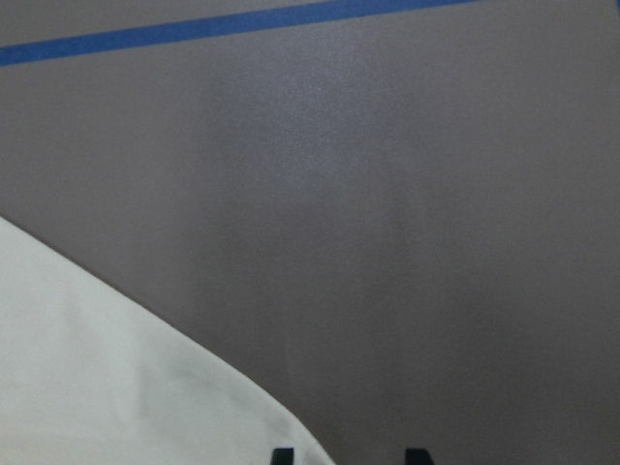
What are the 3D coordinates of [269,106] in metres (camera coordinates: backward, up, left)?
(-0.205, 0.057, 0.019)

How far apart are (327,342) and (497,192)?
0.318 ft

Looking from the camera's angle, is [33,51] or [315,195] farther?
[33,51]

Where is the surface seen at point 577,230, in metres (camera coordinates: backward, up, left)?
(-0.188, 0.000, -0.113)

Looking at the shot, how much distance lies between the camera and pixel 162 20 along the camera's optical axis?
21.6 centimetres

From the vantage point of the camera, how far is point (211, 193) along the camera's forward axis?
0.652 ft

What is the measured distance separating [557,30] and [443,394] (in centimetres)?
17.1

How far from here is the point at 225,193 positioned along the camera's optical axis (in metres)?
0.199

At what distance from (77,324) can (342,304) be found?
0.112 m

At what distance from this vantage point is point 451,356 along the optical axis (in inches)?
7.13

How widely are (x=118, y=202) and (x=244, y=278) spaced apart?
0.220ft

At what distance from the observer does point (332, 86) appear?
0.674 feet

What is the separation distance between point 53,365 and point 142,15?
0.167 metres

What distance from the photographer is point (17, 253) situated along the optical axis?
197 mm

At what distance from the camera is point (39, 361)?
7.36 inches

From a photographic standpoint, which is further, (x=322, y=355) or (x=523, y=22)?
(x=523, y=22)

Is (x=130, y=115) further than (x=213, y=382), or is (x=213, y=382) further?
(x=130, y=115)

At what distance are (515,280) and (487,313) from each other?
18 mm

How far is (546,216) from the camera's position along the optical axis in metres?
0.190

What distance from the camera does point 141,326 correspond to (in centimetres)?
18.8

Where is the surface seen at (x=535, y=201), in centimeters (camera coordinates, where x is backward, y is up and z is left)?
(-19.1, 1.3, -9.6)
